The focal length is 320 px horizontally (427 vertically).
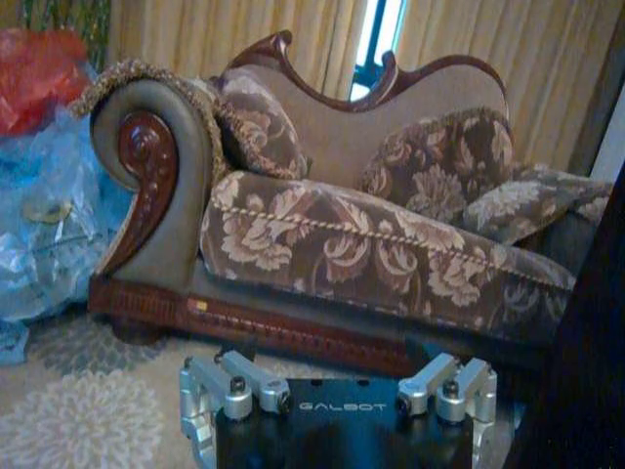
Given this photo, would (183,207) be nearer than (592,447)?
No

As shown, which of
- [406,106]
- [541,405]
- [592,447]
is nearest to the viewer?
[592,447]

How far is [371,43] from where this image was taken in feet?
7.366

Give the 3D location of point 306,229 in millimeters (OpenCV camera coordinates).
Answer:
(-30, -19, 884)

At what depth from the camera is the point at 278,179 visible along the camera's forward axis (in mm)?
956

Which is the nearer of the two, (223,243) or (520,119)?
(223,243)

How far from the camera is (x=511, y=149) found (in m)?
1.665

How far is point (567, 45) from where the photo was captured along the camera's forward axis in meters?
2.491

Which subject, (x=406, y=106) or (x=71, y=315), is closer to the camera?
(x=71, y=315)

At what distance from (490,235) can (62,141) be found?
155.7 cm

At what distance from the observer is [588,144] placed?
2672 mm

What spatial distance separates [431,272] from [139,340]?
2.969 feet

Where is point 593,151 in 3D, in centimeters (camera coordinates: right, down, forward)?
(234.3, -54.8, 267.5)

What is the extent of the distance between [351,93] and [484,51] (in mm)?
1062

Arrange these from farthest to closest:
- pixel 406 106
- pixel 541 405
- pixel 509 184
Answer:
pixel 406 106 > pixel 509 184 > pixel 541 405

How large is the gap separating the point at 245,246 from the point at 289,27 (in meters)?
1.726

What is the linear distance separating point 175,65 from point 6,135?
1382 millimetres

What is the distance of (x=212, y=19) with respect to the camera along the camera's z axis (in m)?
2.158

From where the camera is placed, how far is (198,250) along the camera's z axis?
3.109 feet

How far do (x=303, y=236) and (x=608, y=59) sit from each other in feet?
10.189

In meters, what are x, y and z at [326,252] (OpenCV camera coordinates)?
(0.028, 0.030, 0.899)

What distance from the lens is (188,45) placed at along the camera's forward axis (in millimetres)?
2175

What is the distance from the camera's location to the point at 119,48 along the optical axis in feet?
7.055
